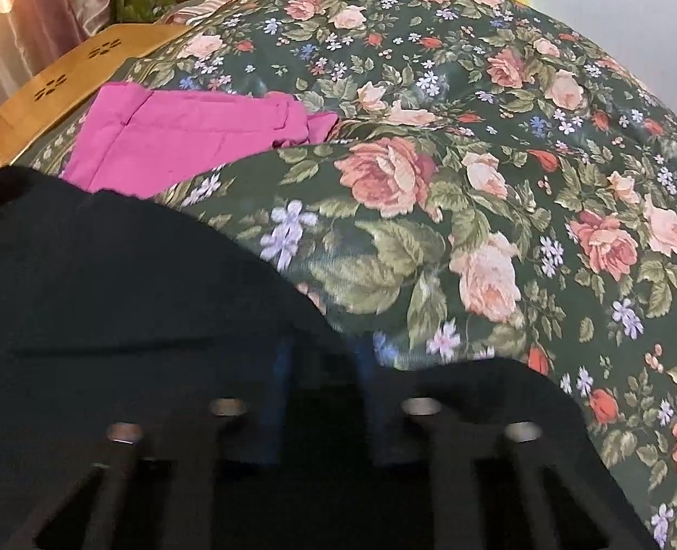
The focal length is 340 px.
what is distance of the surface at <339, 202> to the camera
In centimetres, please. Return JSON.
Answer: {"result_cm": 14.1}
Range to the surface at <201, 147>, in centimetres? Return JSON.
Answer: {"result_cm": 25.2}
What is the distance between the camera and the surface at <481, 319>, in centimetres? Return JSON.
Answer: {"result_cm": 13.3}
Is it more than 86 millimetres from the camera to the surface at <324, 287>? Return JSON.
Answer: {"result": true}
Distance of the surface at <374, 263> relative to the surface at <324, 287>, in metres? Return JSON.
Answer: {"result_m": 0.022}
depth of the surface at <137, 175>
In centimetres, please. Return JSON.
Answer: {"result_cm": 23.2}
